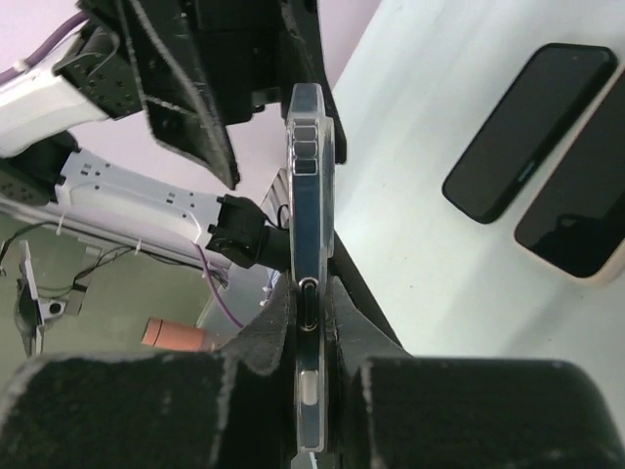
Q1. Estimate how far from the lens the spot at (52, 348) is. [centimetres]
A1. 94.1 centimetres

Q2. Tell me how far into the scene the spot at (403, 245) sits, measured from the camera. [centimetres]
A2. 40.5 centimetres

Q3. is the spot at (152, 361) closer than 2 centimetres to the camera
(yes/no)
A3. no

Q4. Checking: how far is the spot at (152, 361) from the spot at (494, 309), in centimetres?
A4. 29.3 centimetres

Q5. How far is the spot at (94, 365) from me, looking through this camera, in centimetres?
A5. 3.4 centimetres

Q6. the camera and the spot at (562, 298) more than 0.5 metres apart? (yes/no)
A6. no

